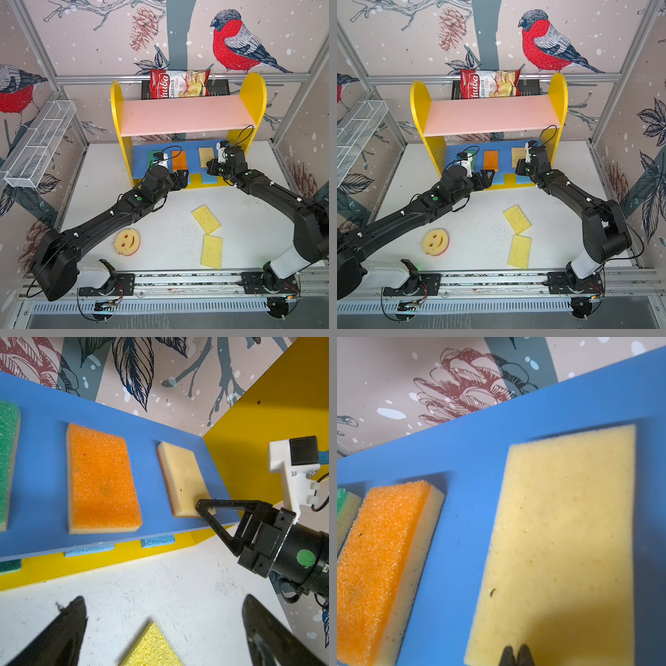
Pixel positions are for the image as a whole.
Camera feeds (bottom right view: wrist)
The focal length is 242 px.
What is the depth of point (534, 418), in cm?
18.2
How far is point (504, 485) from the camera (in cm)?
14.6
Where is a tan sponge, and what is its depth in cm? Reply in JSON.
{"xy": [563, 550], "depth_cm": 11.5}
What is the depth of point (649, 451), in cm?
13.2
